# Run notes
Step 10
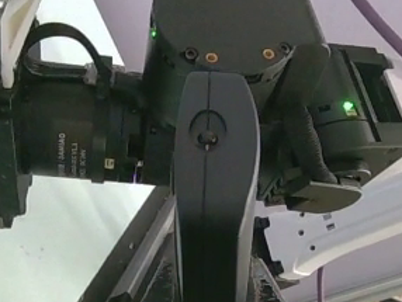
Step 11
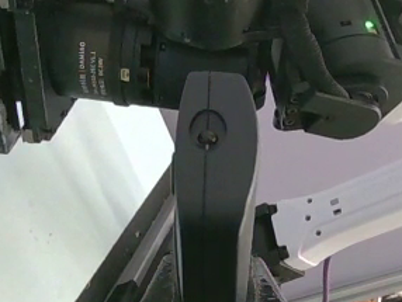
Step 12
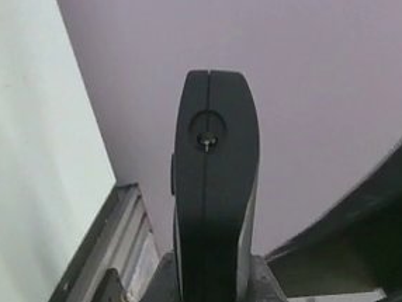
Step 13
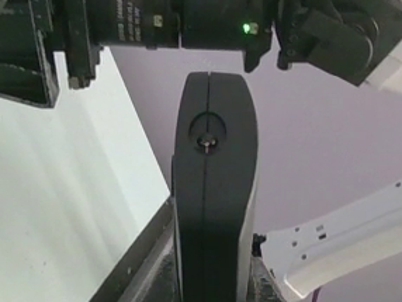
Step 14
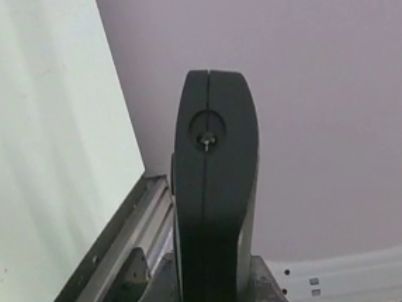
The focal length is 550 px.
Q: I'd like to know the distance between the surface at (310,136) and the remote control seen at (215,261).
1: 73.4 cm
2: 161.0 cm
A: 1
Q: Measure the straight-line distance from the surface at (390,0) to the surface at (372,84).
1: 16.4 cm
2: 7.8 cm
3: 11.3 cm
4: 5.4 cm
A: 3
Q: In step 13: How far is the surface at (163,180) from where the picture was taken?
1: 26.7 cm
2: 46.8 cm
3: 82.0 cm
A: 3
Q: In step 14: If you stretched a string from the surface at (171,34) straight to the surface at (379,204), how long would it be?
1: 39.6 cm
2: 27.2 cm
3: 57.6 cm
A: 1
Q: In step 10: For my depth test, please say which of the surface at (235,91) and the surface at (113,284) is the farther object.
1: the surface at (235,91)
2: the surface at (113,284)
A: 2
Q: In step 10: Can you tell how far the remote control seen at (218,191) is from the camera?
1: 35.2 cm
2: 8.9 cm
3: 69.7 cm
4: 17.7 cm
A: 2
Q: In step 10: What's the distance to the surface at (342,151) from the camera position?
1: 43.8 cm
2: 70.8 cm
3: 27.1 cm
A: 3
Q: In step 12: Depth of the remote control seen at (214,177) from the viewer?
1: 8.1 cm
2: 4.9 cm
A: 1
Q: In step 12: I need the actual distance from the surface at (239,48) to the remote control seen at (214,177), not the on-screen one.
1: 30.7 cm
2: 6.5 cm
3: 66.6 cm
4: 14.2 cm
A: 3
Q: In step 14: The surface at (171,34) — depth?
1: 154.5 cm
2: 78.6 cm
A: 2
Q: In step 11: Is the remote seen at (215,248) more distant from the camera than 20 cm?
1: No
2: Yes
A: 1
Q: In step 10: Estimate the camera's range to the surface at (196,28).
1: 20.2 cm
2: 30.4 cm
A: 1
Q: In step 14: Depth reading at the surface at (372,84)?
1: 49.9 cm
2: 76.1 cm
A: 2
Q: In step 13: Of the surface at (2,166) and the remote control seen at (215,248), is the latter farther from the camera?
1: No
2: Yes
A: 1
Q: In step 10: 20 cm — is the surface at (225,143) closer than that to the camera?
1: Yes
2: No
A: 1
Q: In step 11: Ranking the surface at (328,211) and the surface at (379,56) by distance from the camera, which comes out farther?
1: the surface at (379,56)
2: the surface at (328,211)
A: 2
